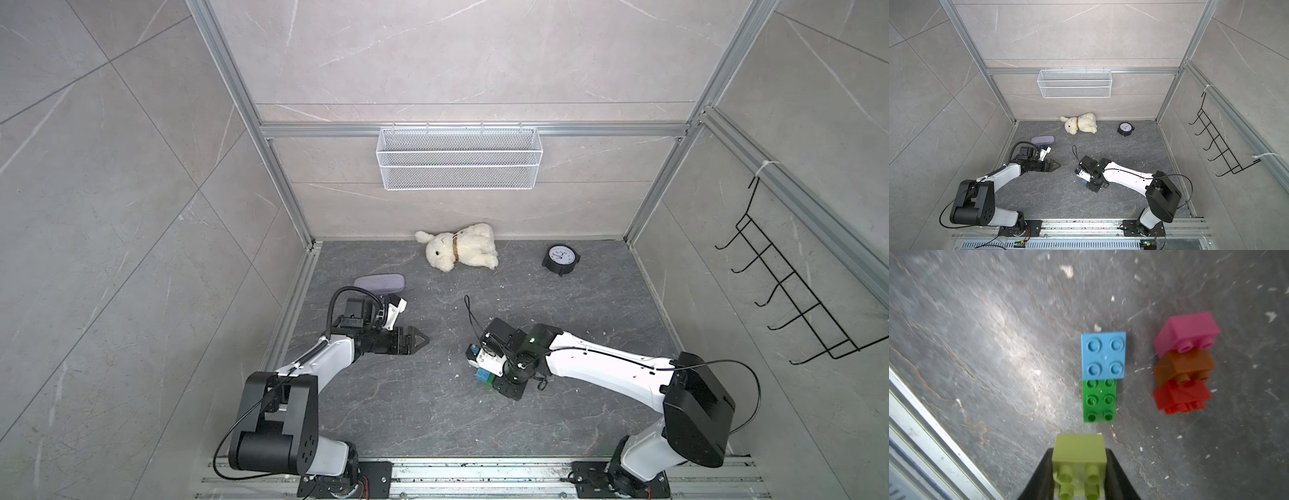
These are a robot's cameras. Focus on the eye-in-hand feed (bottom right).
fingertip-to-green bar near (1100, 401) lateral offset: Right by 1.6 cm.
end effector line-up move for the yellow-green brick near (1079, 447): Left by 0.2 cm; up by 1.3 cm.
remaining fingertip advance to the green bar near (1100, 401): 4.5 cm.
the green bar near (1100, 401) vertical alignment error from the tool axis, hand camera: Up by 0.8 cm.
